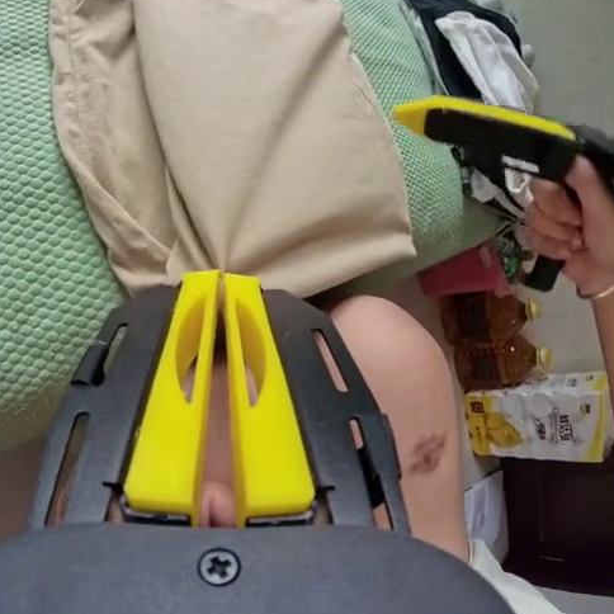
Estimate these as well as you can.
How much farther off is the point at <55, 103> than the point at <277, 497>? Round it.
11 cm.
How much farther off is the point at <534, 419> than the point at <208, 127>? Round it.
95 cm.
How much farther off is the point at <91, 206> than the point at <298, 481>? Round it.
12 cm.
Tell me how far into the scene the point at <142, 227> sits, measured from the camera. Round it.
21 cm.
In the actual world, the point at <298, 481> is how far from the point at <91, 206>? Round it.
20 cm.
